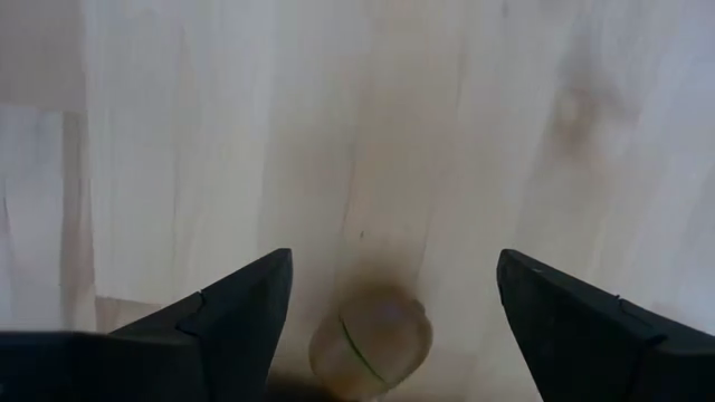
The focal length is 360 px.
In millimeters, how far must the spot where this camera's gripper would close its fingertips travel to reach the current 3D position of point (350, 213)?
96

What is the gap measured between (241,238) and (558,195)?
0.591 feet

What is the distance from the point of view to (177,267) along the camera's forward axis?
21.1cm

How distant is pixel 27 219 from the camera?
0.20 m

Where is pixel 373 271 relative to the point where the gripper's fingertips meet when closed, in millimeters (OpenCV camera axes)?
(-3, 20, 103)

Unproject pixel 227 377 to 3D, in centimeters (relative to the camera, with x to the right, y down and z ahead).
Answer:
(-2.6, 3.4, 6.9)

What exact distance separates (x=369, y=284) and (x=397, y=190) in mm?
59

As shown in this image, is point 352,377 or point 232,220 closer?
point 352,377

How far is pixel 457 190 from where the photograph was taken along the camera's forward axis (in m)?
0.20

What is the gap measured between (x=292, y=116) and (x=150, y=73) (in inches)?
2.97

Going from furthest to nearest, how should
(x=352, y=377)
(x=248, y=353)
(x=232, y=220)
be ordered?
(x=232, y=220) → (x=352, y=377) → (x=248, y=353)

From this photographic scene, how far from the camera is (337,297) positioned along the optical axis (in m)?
0.22

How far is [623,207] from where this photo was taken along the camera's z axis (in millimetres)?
203

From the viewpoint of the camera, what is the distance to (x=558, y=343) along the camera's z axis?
7.6 centimetres

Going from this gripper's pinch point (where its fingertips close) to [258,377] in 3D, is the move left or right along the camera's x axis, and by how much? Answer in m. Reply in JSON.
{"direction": "left", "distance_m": 0.034}

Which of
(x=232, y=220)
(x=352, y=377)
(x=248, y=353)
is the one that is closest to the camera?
(x=248, y=353)

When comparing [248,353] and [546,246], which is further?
[546,246]

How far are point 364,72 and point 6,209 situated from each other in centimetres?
21.4

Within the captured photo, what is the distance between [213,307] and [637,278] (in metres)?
0.24

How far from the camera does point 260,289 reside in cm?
8.3

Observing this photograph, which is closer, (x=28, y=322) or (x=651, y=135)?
(x=651, y=135)

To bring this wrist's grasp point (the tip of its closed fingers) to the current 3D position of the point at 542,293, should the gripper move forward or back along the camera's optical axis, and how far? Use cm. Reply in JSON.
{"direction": "back", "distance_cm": 2.8}

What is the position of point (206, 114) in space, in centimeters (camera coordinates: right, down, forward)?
(-8.2, -4.7, 19.0)

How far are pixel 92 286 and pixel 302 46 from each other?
0.19 metres

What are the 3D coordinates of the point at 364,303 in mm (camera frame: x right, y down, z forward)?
(2, 54, 196)

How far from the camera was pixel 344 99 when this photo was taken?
0.19 metres

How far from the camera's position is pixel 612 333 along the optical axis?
62 millimetres
